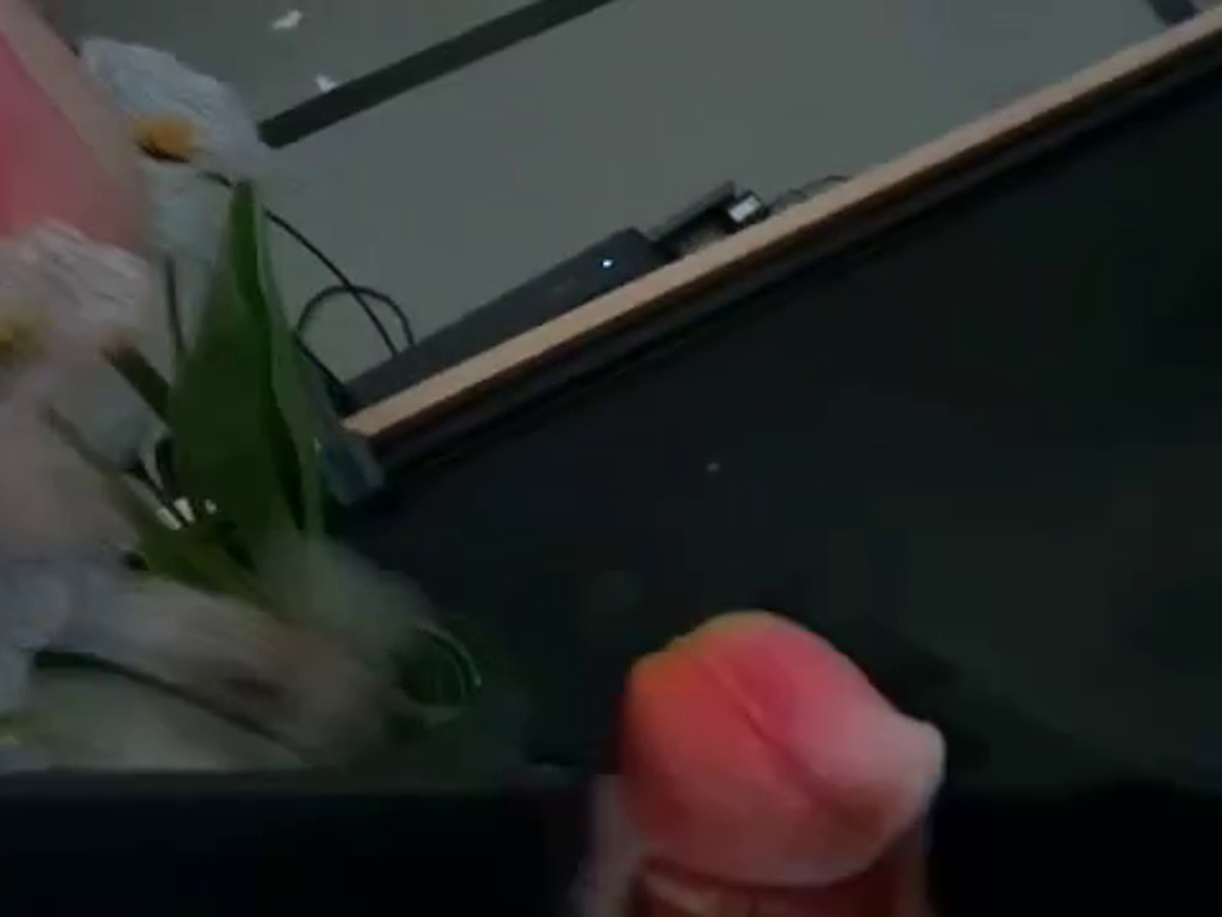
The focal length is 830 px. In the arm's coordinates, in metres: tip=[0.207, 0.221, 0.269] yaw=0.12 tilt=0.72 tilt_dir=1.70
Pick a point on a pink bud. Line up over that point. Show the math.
Pink bud: pixel (777, 760)
Going straight down, the gripper lands at: (660, 736)
Gap right in the image ~ 0.004 m
Gap up in the image ~ -0.020 m
Image right, in the arm's axes = (cos(yaw), sin(yaw)) = (cos(0.12), sin(0.12)) = (0.993, 0.120)
Image up, in the arm's axes = (-sin(yaw), cos(yaw)) = (-0.120, 0.993)
Move = gap right * image right + gap up * image up = 0.004 * (0.993, 0.120) + (-0.020) * (-0.120, 0.993) = (0.006, -0.019) m
New position = tip + move = (0.207, 0.221) + (0.006, -0.019) = (0.213, 0.202) m
Distance to move = sqrt(0.006**2 + (-0.019)**2) = 0.01992 m
Already lined up (within 0.02 m)? 0.01992 < 0.02, so yes
